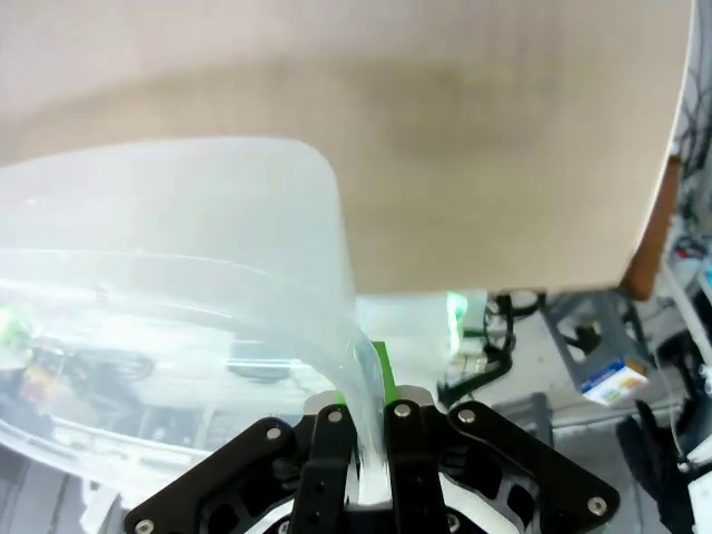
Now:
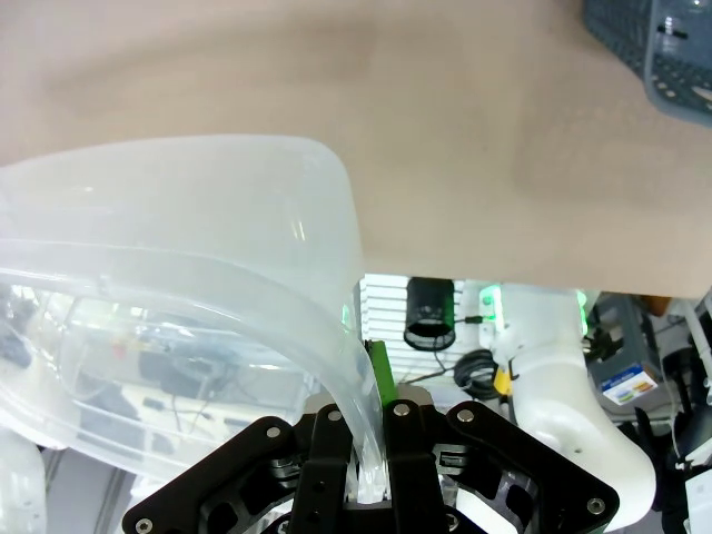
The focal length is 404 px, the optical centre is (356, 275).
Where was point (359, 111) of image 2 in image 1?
[22, 131]
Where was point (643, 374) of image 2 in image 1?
[627, 369]
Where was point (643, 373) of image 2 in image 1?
[626, 368]
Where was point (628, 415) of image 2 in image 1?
[626, 409]
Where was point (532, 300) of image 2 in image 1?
[371, 313]
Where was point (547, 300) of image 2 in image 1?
[392, 311]
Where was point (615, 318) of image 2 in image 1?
[593, 311]
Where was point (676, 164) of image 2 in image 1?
[446, 53]
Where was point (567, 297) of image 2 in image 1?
[426, 303]
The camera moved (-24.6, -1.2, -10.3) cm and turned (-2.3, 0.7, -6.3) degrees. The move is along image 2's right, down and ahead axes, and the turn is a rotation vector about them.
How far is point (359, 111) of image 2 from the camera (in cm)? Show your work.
Match in image 1: (22, 131)
Lens distortion: too large to triangulate
Depth ≈ 31.1 cm
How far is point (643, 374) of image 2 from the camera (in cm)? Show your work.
Match in image 1: (627, 369)
Lens distortion: too large to triangulate
Depth ≈ 123.9 cm
